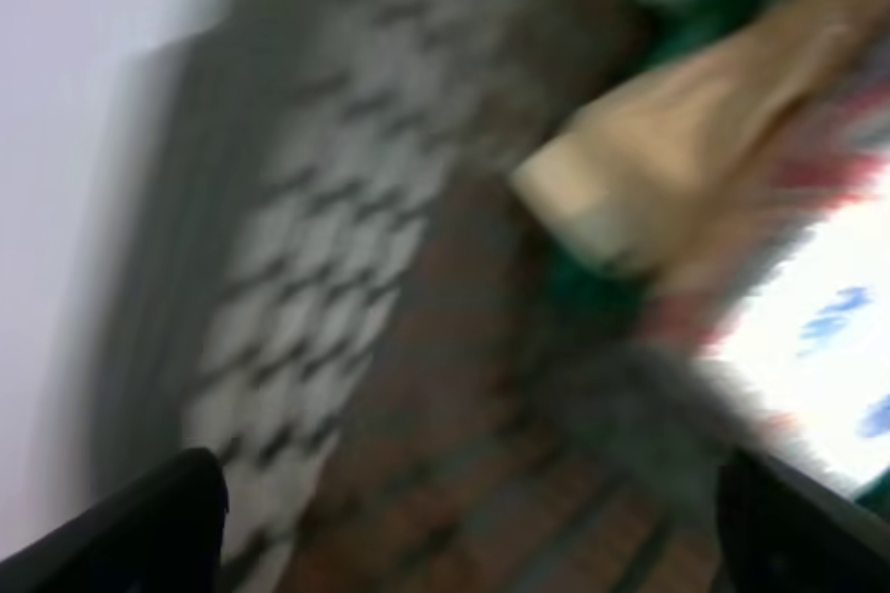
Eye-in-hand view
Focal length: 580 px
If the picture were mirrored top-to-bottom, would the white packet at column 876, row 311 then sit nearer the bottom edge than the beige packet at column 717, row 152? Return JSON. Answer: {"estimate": "no"}
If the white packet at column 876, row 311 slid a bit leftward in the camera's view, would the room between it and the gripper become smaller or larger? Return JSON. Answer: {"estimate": "smaller"}
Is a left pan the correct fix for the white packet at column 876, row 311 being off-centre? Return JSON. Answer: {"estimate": "no"}
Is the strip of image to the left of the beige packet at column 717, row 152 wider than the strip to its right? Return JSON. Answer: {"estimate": "yes"}
